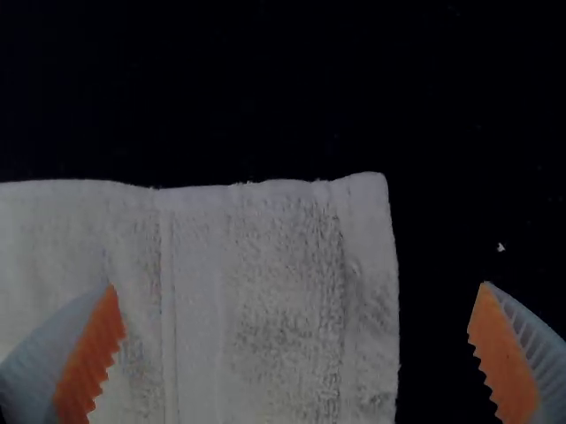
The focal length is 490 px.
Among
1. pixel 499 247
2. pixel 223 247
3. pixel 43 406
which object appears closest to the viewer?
pixel 43 406

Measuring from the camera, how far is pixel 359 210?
0.157 m

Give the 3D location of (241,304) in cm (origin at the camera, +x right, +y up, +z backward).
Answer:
(-1.7, -2.9, -16.9)

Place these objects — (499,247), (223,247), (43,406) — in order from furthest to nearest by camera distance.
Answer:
(223,247), (499,247), (43,406)

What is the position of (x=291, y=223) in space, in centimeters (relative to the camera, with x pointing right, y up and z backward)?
(0.1, -0.1, -16.3)

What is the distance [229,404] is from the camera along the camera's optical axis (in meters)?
0.168

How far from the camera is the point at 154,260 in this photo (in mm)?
181

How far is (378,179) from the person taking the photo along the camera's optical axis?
155mm

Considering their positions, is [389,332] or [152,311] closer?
[389,332]

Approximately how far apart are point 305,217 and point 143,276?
69 millimetres

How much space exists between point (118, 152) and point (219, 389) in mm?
103

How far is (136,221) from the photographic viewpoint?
0.184 metres

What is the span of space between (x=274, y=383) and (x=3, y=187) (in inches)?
6.69

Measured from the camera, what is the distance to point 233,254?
0.170 m

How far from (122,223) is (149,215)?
1.3 cm

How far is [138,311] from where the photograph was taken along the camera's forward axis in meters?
0.182

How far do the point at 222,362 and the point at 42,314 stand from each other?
3.86 inches

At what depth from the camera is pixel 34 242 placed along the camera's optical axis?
0.203 meters

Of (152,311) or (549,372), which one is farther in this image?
(152,311)

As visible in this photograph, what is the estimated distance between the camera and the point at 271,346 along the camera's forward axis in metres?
0.164

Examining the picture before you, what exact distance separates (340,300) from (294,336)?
0.81 inches

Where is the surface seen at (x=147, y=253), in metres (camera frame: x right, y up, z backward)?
(-0.055, -0.012, -0.182)

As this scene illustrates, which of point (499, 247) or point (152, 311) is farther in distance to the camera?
point (152, 311)
